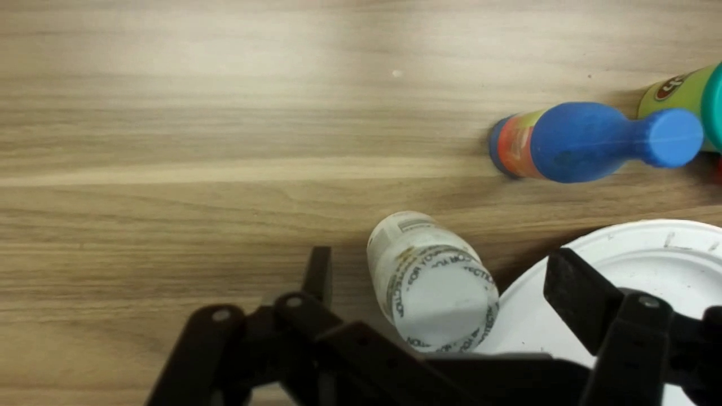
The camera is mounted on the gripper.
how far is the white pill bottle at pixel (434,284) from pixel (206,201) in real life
13.7 cm

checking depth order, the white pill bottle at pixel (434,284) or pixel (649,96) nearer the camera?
the white pill bottle at pixel (434,284)

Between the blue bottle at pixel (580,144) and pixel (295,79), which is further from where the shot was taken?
pixel (295,79)

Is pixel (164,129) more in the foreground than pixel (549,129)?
no

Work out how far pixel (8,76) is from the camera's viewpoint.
21.1 cm

